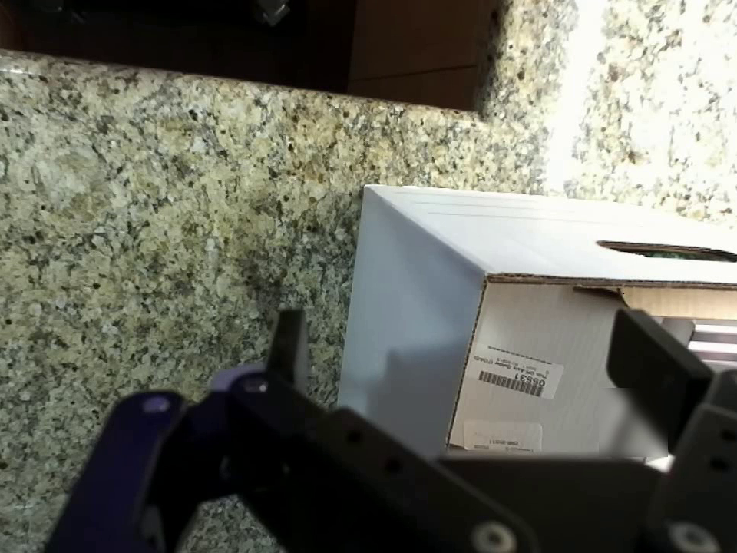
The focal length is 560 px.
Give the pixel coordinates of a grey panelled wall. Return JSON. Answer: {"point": null}
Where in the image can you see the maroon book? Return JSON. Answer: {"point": null}
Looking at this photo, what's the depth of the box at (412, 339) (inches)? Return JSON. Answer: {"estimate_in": 14}
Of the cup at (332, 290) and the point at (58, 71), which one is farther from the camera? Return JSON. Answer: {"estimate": null}
